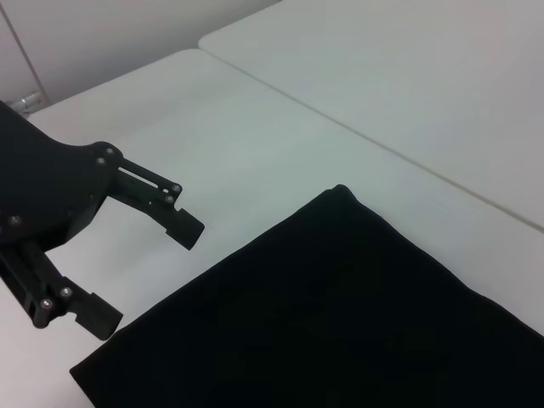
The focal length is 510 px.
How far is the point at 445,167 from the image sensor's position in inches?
18.64

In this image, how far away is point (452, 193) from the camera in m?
0.45

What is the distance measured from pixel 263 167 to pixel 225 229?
93mm

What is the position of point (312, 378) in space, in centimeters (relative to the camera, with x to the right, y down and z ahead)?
(2.3, 11.1, 33.2)

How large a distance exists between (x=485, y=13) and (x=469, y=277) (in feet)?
1.53

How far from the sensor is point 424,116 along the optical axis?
0.54 m

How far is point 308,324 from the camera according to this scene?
1.191 feet

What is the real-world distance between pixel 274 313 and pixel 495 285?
0.518 ft

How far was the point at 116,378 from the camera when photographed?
0.35 m

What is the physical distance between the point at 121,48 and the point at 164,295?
1.726ft

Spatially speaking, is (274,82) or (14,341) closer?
(14,341)

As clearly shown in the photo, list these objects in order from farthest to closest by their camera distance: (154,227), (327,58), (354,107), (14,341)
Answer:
1. (327,58)
2. (354,107)
3. (154,227)
4. (14,341)

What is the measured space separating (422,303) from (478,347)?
46mm

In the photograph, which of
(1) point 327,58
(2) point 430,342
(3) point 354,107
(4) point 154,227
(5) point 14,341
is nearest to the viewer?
(2) point 430,342

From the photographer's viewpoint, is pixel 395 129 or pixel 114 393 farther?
pixel 395 129

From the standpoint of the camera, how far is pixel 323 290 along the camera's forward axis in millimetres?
382

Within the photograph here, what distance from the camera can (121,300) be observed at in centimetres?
41.0

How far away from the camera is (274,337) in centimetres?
36.0

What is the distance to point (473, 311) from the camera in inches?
13.76

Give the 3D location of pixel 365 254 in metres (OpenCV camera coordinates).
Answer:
(0.069, 0.038, 0.401)

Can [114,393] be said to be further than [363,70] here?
No

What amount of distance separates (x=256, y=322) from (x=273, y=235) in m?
0.09

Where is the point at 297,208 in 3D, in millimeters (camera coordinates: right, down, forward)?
(18, 3, 461)
